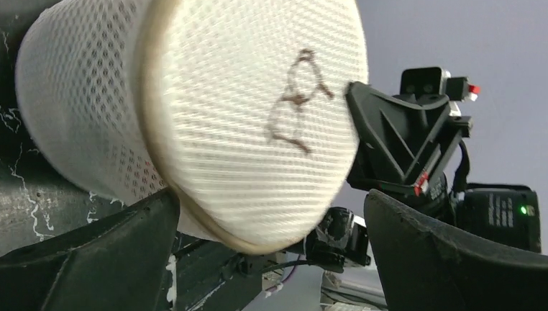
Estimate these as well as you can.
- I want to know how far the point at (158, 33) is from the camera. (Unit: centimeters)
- Its depth is about 11.4 cm.
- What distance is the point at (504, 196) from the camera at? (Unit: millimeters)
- Approximately 252 mm.
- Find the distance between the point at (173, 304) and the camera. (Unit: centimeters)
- I'd estimate 32.3 cm.
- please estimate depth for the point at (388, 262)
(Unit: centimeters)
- 11.5 cm from the camera.
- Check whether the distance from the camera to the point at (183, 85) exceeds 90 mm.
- yes
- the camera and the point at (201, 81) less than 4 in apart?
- no
